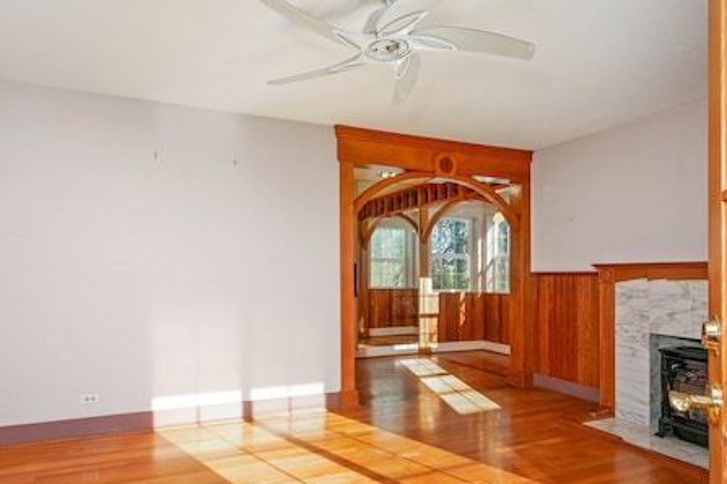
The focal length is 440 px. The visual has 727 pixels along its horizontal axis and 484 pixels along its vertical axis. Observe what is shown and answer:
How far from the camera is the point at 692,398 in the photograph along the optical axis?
1051mm

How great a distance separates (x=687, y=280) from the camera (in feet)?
13.2

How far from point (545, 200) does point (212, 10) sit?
4.56 m

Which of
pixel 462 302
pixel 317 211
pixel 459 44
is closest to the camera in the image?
pixel 459 44

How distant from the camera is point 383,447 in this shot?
11.1 feet

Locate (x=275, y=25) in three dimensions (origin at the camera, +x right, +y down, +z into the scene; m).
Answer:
(-0.56, -1.32, 2.78)

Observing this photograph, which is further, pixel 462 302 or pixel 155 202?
pixel 462 302

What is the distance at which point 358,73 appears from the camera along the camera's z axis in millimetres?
3524

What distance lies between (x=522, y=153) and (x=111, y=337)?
514cm

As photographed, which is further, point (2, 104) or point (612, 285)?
point (612, 285)

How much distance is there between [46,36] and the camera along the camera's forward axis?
2.74 metres

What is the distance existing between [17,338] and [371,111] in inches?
144

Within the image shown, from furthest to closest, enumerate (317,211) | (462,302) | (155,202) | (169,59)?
1. (462,302)
2. (317,211)
3. (155,202)
4. (169,59)

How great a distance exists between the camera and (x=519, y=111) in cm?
453

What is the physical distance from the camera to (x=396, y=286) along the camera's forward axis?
34.1 feet

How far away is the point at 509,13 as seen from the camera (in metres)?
2.86

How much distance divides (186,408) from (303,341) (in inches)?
50.3

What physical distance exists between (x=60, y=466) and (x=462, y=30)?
12.2 ft

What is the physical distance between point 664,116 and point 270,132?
376 centimetres

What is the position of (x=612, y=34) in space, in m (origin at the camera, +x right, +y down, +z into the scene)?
(1.57, -1.31, 3.20)

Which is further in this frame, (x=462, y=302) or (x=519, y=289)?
(x=462, y=302)

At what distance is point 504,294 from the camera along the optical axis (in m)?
8.85

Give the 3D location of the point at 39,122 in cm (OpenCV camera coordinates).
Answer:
(-266, -98, 339)
